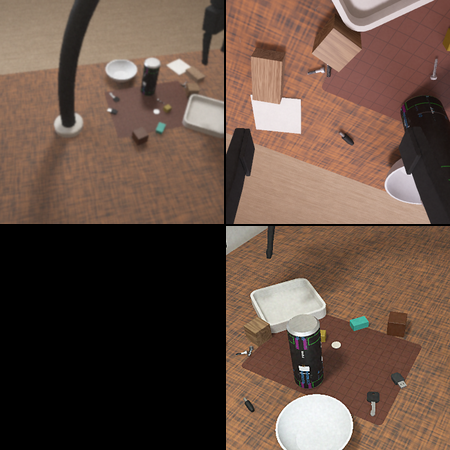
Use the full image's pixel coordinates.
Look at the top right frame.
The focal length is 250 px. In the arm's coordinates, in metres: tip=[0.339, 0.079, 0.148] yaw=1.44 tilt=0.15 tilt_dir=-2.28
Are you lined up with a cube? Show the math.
Cube: pixel (337, 44)
Where the gripper would land: (338, 7)
Error right in the picture: about 0.002 m
Error up in the picture: about -0.023 m
Picture right, in the arm's axes = (cos(yaw), sin(yaw)) = (cos(1.44), sin(1.44)) = (0.130, 0.991)
Picture up, in the arm's axes = (-sin(yaw), cos(yaw)) = (-0.991, 0.130)
Move = error right * picture right + error up * picture up = 0.002 * (0.130, 0.991) + (-0.023) * (-0.991, 0.130) = (0.023, -0.001) m
Goal = tip + move = (0.339, 0.079) + (0.023, -0.001) = (0.362, 0.078) m
Length of the move = sqrt(0.023^2 + (-0.001)^2) = 0.023 m
Lined up (within 0.02 m)? 0.023 >= 0.02, so no
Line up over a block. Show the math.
Block: pixel (267, 75)
Where the gripper would land: (338, 7)
Error right in the picture: about -0.080 m
Error up in the picture: about -0.081 m
Picture right, in the arm's axes = (cos(yaw), sin(yaw)) = (cos(1.44), sin(1.44)) = (0.130, 0.991)
Picture up, in the arm's axes = (-sin(yaw), cos(yaw)) = (-0.991, 0.130)
Move = error right * picture right + error up * picture up = -0.080 * (0.130, 0.991) + (-0.081) * (-0.991, 0.130) = (0.070, -0.090) m
Goal = tip + move = (0.339, 0.079) + (0.070, -0.090) = (0.409, -0.011) m
Length of the move = sqrt(0.070^2 + (-0.090)^2) = 0.114 m
Lined up already (within 0.02 m)? 0.114 >= 0.02, so no
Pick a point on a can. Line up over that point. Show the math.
Can: pixel (443, 146)
Where the gripper would land: (338, 7)
Error right in the picture: about 0.117 m
Error up in the picture: about -0.106 m
Picture right, in the arm's axes = (cos(yaw), sin(yaw)) = (cos(1.44), sin(1.44)) = (0.130, 0.991)
Picture up, in the arm's axes = (-sin(yaw), cos(yaw)) = (-0.991, 0.130)
Move = error right * picture right + error up * picture up = 0.117 * (0.130, 0.991) + (-0.106) * (-0.991, 0.130) = (0.120, 0.102) m
Goal = tip + move = (0.339, 0.079) + (0.120, 0.102) = (0.459, 0.181) m
Length of the move = sqrt(0.120^2 + 0.102^2) = 0.157 m
Lined up already (within 0.02 m)? 0.157 >= 0.02, so no
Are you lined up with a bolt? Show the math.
Bolt: pixel (328, 71)
Where the gripper would land: (338, 7)
Error right in the picture: about -0.006 m
Error up in the picture: about -0.078 m
Picture right, in the arm's axes = (cos(yaw), sin(yaw)) = (cos(1.44), sin(1.44)) = (0.130, 0.991)
Picture up, in the arm's axes = (-sin(yaw), cos(yaw)) = (-0.991, 0.130)
Move = error right * picture right + error up * picture up = -0.006 * (0.130, 0.991) + (-0.078) * (-0.991, 0.130) = (0.077, -0.016) m
Goal = tip + move = (0.339, 0.079) + (0.077, -0.016) = (0.416, 0.063) m
Length of the move = sqrt(0.077^2 + (-0.016)^2) = 0.079 m
Lined up (within 0.02 m)? 0.079 >= 0.02, so no
